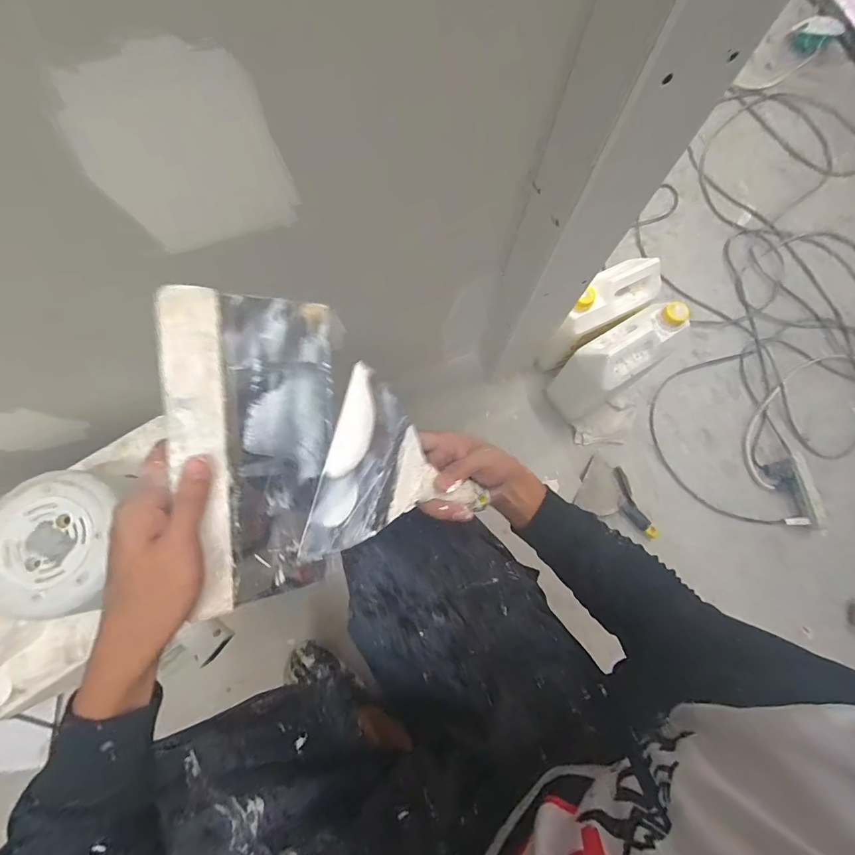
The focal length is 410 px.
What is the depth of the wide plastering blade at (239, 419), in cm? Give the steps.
Endpoints: (195, 285), (206, 620)
Real span ≈ 26.7 cm
Span in pixels = sqrt((206 - 195)^2 + (620 - 285)^2) = 335 px
Depth = focal length * real span / span in pixels = 410 * 26.7 / 335 = 32.7 cm
